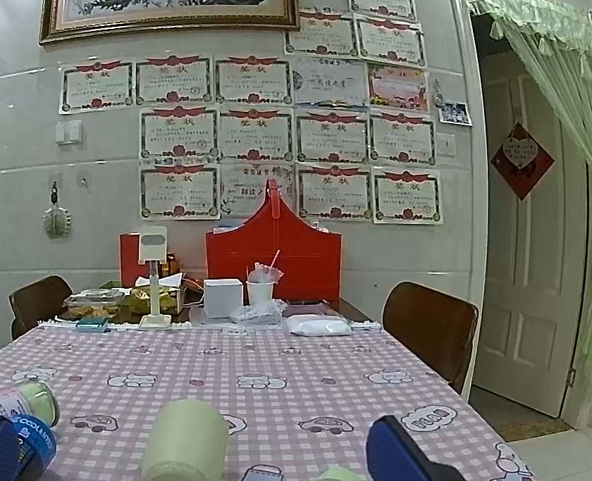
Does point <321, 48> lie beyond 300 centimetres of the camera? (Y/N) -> N
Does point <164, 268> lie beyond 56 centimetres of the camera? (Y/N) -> Y
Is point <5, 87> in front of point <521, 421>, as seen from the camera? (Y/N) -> Y
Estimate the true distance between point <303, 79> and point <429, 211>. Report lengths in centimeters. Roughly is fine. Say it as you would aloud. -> sixty-five centimetres
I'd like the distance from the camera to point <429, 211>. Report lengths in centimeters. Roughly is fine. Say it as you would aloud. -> one hundred fifty-seven centimetres
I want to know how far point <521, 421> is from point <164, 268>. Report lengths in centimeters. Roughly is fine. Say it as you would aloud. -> one hundred ninety-six centimetres
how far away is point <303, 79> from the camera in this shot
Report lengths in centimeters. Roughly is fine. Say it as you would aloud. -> one hundred forty-eight centimetres
